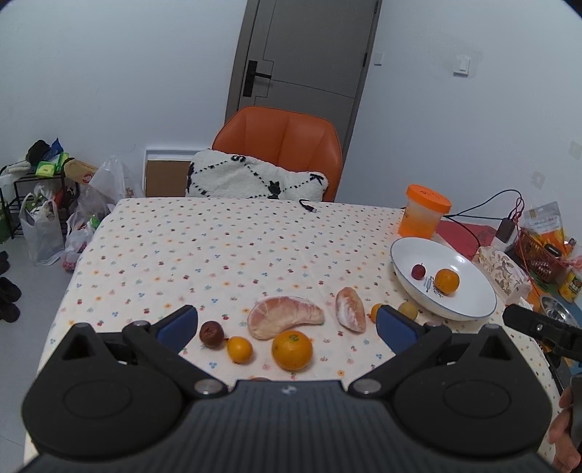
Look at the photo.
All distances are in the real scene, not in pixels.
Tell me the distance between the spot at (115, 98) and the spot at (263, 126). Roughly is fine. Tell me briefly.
Around 1.05 meters.
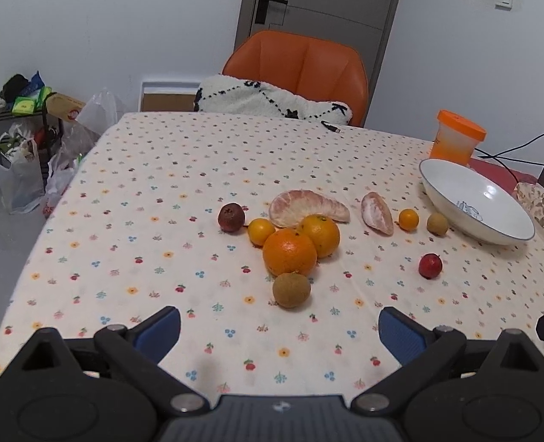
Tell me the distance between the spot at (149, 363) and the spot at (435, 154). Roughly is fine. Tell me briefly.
Around 0.60 meters.
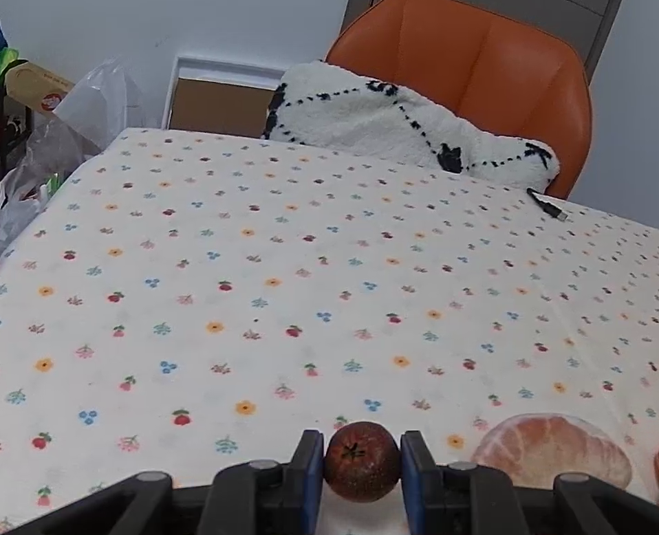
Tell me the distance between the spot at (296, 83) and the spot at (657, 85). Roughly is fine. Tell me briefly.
Around 1.13 meters.
